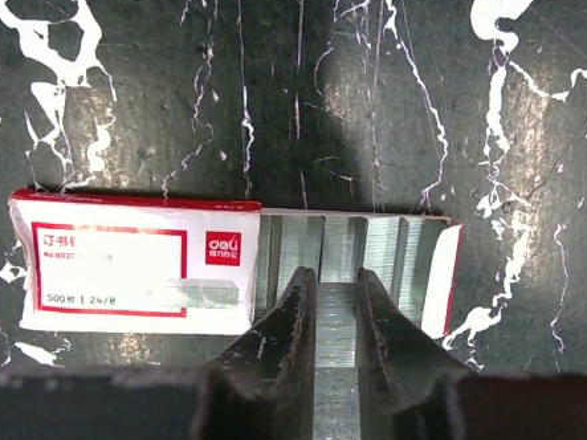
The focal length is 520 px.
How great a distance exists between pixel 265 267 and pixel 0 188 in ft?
0.262

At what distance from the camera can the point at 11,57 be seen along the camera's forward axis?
0.488ft

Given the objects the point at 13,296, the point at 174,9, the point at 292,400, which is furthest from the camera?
the point at 13,296

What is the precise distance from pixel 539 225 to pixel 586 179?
0.070 ft

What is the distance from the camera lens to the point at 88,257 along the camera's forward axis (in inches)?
6.01

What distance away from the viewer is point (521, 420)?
0.031m

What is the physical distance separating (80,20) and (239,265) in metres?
0.080

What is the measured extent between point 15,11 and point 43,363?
0.105m

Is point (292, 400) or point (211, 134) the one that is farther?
point (211, 134)

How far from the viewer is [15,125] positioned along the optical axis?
0.503 ft

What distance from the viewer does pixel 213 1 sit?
14.6 cm

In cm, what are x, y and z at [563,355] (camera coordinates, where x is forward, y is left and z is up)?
(17.9, -9.8, -4.9)

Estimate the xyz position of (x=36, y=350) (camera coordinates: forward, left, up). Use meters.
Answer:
(0.172, 0.081, -0.041)

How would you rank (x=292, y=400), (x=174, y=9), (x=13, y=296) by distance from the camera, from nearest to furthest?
(x=292, y=400) < (x=174, y=9) < (x=13, y=296)

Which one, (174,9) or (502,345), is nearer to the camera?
(174,9)

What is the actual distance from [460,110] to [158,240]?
0.098m

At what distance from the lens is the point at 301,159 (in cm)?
15.8

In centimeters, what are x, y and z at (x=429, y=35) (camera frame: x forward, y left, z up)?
(14.9, -4.0, 5.5)

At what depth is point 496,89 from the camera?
0.504 ft

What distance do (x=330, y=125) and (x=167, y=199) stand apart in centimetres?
5.3

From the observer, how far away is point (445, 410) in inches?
1.49

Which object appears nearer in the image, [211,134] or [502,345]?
[211,134]

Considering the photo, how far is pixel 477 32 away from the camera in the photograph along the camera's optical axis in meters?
0.149
